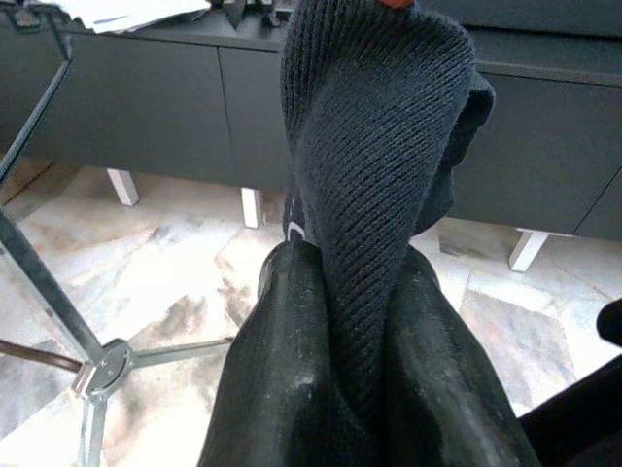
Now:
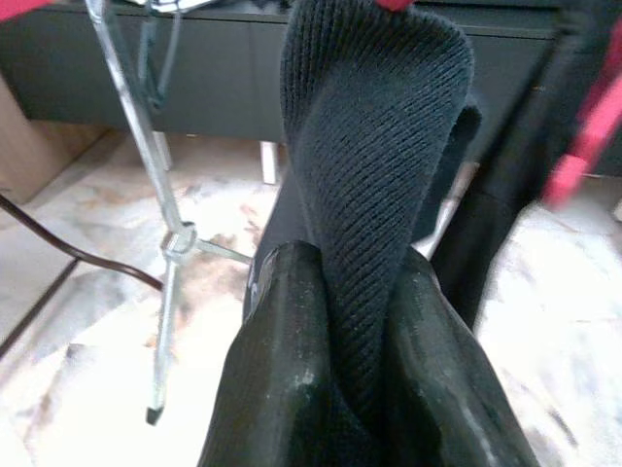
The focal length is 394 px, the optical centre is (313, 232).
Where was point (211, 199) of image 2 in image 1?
[180, 246]
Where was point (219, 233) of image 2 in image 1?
[186, 294]
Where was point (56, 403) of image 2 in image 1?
out of view
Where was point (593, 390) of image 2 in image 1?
out of view
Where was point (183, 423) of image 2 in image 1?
out of view
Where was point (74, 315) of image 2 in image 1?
out of view
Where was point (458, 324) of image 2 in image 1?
on the gripper
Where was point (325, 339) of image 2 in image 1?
on the gripper
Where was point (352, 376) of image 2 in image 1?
on the gripper
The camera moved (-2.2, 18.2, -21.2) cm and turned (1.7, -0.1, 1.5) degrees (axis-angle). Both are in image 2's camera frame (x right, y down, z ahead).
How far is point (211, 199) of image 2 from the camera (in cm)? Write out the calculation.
Same point in image 1: (180, 246)
Lens distortion: small
Corrected for the turn = (180, 246) rotated by (-1.7, 0.1, -1.5) degrees = (181, 261)
Shift in y = 261 - 199 = 62 px
Pixels from centre = 261 - 232 = 29 px
Depth = (focal length × move down - pixels from centre × move ahead) / shift = (394 × 18.2 - 29 × (-21.2)) / 62 = (7170.8 - (-614.8)) / 62 = 7785.6 / 62 = 125.6 cm
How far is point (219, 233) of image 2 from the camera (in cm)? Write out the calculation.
Same point in image 1: (186, 294)
Lens distortion: small
Corrected for the turn = (186, 294) rotated by (-1.7, 0.1, -1.5) degrees = (188, 309)
Shift in y = 309 - 233 = 76 px
Pixels from centre = 309 - 232 = 77 px
Depth = (focal length × move down - pixels from centre × move ahead) / shift = (394 × 18.2 - 77 × (-21.2)) / 76 = (7170.8 - (-1632.4)) / 76 = 8803.2 / 76 = 115.8 cm
